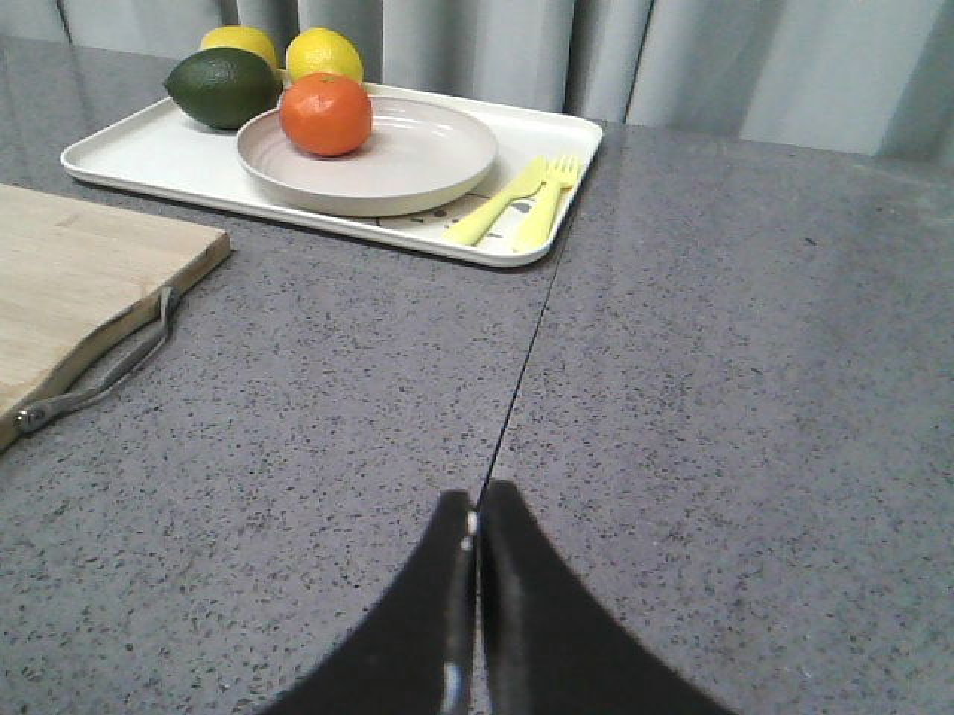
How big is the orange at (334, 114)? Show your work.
True size ≈ 7.0 cm
Opposite edges: (279, 114), (371, 114)
Size in pixels = 371 - 279 = 92 px
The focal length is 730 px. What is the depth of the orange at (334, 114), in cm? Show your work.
Depth = focal length * true size / size in pixels = 730 * 7.0 / 92 = 55.5 cm
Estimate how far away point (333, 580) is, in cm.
28.8
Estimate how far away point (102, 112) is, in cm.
65.9
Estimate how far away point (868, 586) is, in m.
0.298
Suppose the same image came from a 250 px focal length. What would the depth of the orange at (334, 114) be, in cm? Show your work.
Depth = focal length * true size / size in pixels = 250 * 7.0 / 92 = 19.0 cm
